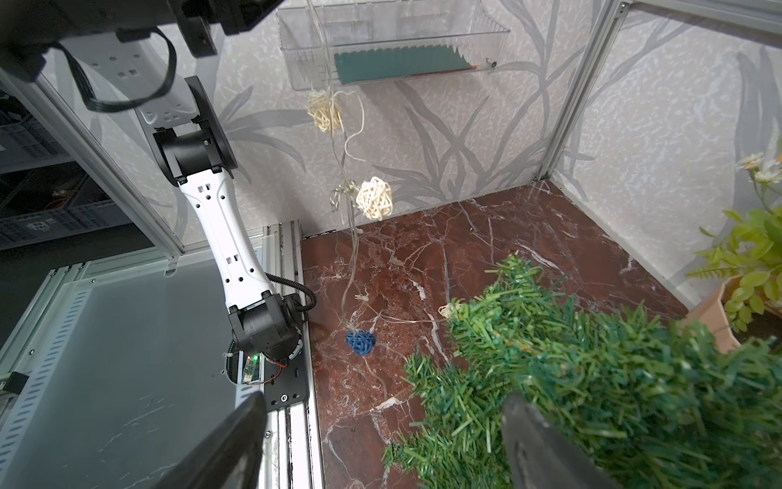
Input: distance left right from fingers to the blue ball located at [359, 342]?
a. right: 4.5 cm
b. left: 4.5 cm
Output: b. left: 4.5 cm
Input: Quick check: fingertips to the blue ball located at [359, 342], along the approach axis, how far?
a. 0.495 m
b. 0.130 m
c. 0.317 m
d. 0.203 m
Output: c. 0.317 m
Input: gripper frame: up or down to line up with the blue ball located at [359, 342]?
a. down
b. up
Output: a. down
